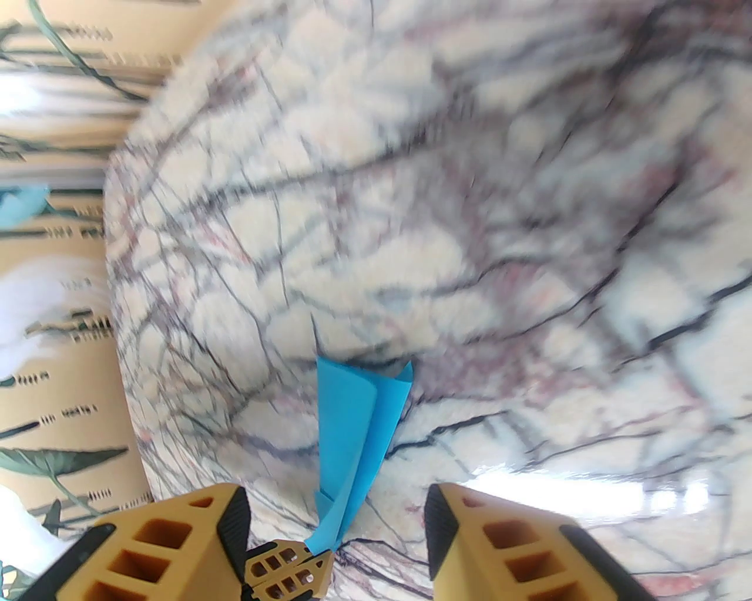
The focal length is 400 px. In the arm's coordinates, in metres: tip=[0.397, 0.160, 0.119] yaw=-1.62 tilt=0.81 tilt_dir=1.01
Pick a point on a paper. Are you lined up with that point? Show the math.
Paper: pixel (361, 405)
Going straight down, the gripper lands at: (512, 381)
Offset right in the image ≈ -0.091 m
Offset up in the image ≈ -0.029 m
Image right, in the arm's axes = (cos(yaw), sin(yaw)) = (cos(-1.62), sin(-1.62)) = (-0.049, -0.999)
Image up, in the arm's axes = (-sin(yaw), cos(yaw)) = (0.999, -0.049)
Move = offset right × image right + offset up × image up = -0.091 × (-0.049, -0.999) + (-0.029) × (0.999, -0.049) = (-0.025, 0.092) m
New position = tip + move = (0.397, 0.160) + (-0.025, 0.092) = (0.372, 0.252) m
Distance to move = √((-0.025)² + 0.092²) = 0.095 m
Lined up (within 0.02 m)? 0.095 ≥ 0.02, so no
